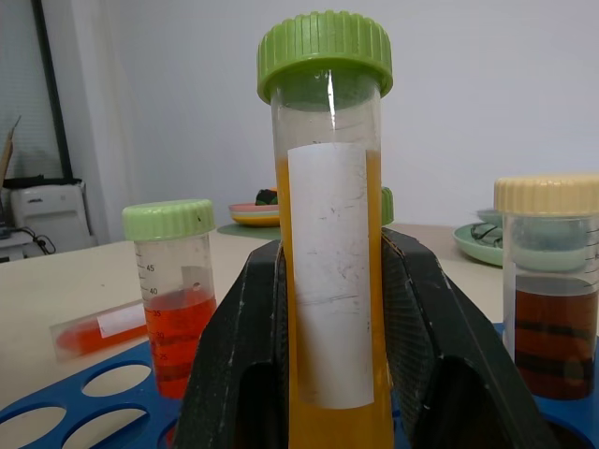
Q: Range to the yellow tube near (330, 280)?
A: roughly 8.0cm
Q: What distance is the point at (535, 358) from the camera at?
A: roughly 12.9cm
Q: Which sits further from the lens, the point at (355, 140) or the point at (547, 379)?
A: the point at (547, 379)
